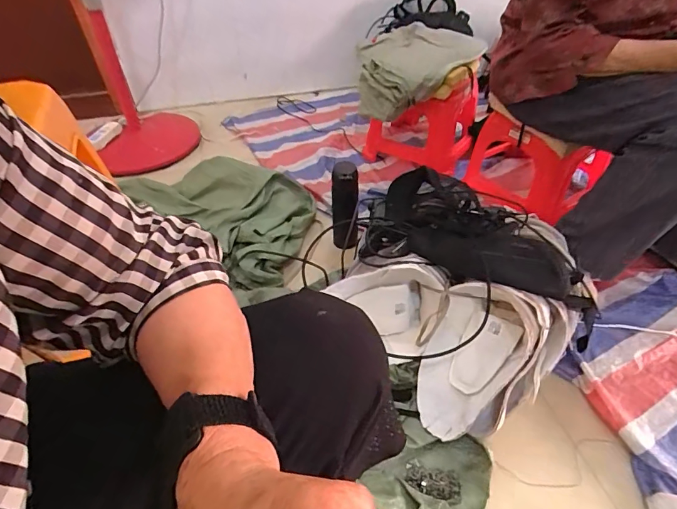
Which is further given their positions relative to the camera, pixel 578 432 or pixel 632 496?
pixel 578 432

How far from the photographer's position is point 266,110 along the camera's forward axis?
1.831 m

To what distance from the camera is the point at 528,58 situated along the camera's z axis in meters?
0.832

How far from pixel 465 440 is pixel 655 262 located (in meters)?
0.723

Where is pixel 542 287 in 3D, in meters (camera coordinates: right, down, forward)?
(0.356, 0.057, 0.717)

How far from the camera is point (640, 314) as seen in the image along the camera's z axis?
86.5 cm

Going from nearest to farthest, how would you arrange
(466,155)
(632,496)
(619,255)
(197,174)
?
(632,496) → (619,255) → (197,174) → (466,155)

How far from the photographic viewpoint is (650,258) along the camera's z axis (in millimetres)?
1027

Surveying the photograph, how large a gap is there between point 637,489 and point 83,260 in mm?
819

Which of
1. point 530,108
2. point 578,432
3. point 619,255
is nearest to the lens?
point 578,432

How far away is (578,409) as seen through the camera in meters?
0.732

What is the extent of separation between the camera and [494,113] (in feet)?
3.513

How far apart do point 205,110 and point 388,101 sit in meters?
0.964

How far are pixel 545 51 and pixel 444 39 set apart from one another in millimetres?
684

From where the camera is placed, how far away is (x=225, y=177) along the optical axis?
45.26 inches

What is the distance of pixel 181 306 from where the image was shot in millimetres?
291

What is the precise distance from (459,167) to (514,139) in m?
0.318

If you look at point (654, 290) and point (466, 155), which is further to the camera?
point (466, 155)

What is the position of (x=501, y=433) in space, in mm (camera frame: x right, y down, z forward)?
(278, 305, 701)

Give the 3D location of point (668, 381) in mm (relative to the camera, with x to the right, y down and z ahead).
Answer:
(620, 239, 771)

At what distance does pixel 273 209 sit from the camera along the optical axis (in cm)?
112.6

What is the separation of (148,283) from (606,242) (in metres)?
0.873

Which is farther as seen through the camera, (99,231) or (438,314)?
(438,314)
